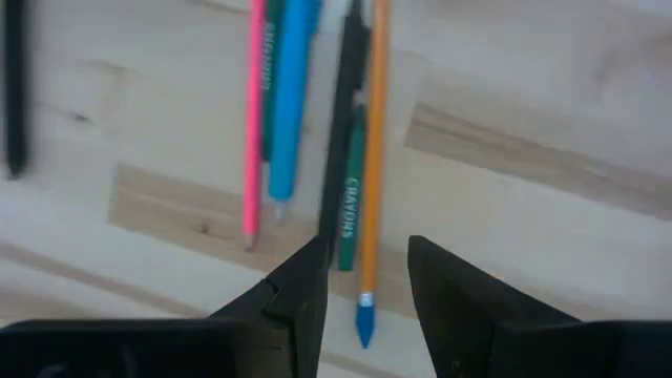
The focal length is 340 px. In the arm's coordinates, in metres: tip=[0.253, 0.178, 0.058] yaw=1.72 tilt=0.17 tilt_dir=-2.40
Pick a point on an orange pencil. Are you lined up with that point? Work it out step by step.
Orange pencil: pixel (372, 158)
Spot straight below the gripper: (370, 199)
Offset right in the image ≈ 0.000 m
Offset up in the image ≈ 0.020 m
Image right, in the arm's axes = (cos(yaw), sin(yaw)) = (cos(1.72), sin(1.72)) = (-0.149, 0.989)
Image up, in the arm's axes = (-sin(yaw), cos(yaw)) = (-0.989, -0.149)
Move = offset right · image right + offset up · image up = 0.000 · (-0.149, 0.989) + 0.020 · (-0.989, -0.149) = (-0.020, -0.003) m
New position = tip + move = (0.253, 0.178) + (-0.020, -0.003) = (0.233, 0.175) m
Length of the move = √((-0.020)² + (-0.003)²) = 0.02022 m
Lined up (within 0.02 m)? 0.02022 ≥ 0.02, so no
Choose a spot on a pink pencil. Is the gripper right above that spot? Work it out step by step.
Pink pencil: pixel (253, 111)
Spot straight below the gripper: (370, 199)
Offset right in the image ≈ -0.060 m
Offset up in the image ≈ 0.043 m
Image right, in the arm's axes = (cos(yaw), sin(yaw)) = (cos(1.72), sin(1.72)) = (-0.149, 0.989)
Image up, in the arm's axes = (-sin(yaw), cos(yaw)) = (-0.989, -0.149)
Move = offset right · image right + offset up · image up = -0.060 · (-0.149, 0.989) + 0.043 · (-0.989, -0.149) = (-0.034, -0.066) m
New position = tip + move = (0.253, 0.178) + (-0.034, -0.066) = (0.219, 0.112) m
Length of the move = √((-0.034)² + (-0.066)²) = 0.074 m
Lined up (within 0.02 m)? 0.074 ≥ 0.02, so no
